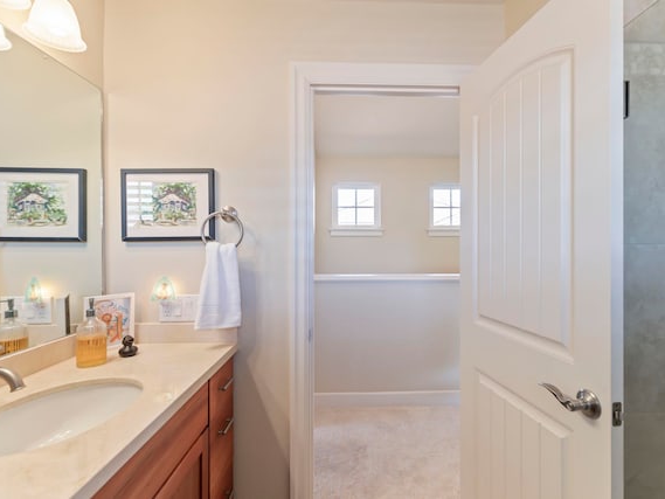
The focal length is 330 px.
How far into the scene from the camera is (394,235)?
4.01 m

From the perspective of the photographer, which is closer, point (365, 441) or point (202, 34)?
point (202, 34)

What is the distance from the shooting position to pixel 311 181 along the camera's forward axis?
1488 mm

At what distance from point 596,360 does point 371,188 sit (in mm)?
3374

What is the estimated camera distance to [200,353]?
1307 mm

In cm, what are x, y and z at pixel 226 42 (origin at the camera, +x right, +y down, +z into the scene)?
(-46, -90, 146)

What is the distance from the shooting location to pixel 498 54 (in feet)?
3.55

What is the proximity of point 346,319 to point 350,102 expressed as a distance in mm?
1729

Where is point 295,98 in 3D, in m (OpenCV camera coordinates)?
(-0.16, -0.66, 1.44)

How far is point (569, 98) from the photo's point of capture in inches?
31.3

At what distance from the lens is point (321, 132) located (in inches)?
125

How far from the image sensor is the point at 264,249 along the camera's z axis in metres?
1.47

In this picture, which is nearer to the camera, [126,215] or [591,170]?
[591,170]

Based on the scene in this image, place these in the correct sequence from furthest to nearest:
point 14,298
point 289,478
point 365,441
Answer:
point 365,441, point 289,478, point 14,298

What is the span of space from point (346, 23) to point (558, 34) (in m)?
0.92

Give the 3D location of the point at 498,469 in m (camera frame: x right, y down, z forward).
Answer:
(0.56, 0.75, 1.08)

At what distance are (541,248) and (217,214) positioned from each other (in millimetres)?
1205

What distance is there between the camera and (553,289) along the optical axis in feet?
2.77

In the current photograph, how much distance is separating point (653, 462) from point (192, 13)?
235 centimetres

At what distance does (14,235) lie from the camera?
1091 mm

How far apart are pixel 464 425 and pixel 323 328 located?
1.41 meters

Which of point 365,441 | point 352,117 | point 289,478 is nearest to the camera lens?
point 289,478

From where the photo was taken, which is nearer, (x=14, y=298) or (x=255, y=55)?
(x=14, y=298)
